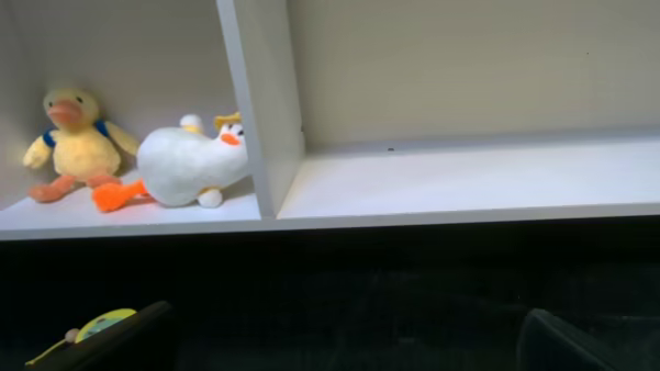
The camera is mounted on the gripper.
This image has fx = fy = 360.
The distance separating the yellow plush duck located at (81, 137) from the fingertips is 446 mm.
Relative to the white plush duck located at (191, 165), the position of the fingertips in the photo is lower.
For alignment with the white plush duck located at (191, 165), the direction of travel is left.
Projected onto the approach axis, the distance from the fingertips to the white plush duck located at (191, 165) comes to 228 mm.
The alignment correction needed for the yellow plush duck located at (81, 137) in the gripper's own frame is 312 mm to the left and 56 mm down.
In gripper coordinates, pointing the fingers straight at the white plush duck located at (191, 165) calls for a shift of 149 mm to the left and 53 mm down.
